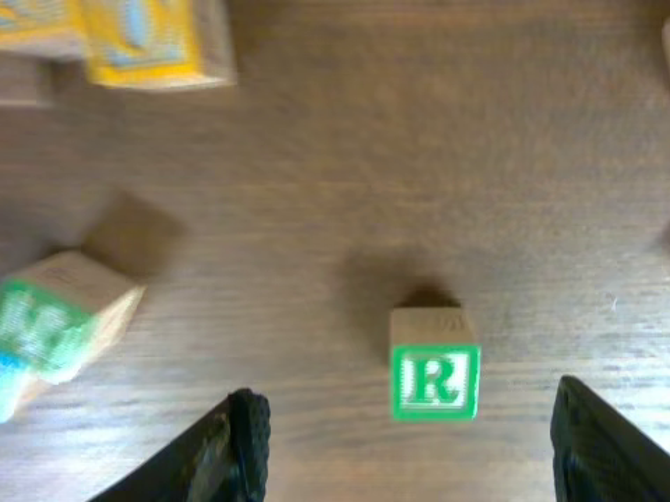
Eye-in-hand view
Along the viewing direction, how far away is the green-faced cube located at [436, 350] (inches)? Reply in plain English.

From where the picture was taken, the green-faced cube located at [436, 350] is about 6.1 in away.

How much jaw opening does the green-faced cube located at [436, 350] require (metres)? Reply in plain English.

The green-faced cube located at [436, 350] is roughly 0.030 m across.

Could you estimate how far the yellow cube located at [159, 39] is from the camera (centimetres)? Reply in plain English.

The yellow cube located at [159, 39] lies at roughly 12.6 cm from the camera.

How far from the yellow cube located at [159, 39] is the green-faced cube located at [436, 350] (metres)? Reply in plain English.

The 3D distance between the green-faced cube located at [436, 350] and the yellow cube located at [159, 39] comes to 0.126 m.

